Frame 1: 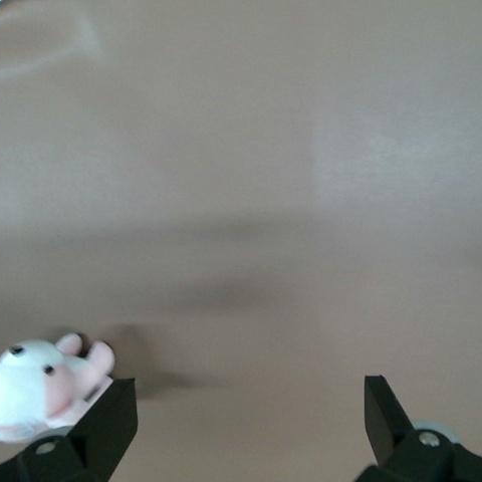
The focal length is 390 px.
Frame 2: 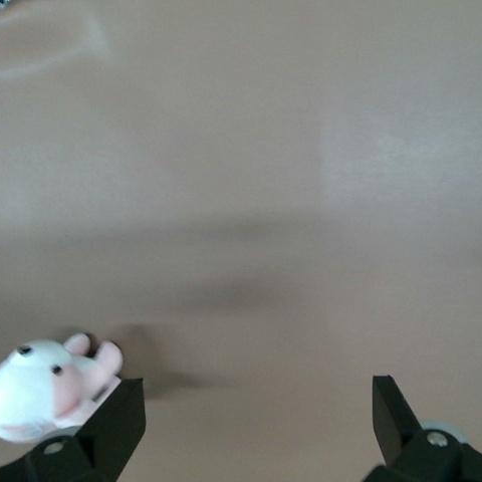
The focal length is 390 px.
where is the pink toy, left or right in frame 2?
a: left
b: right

a

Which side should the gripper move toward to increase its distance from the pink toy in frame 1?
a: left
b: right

b

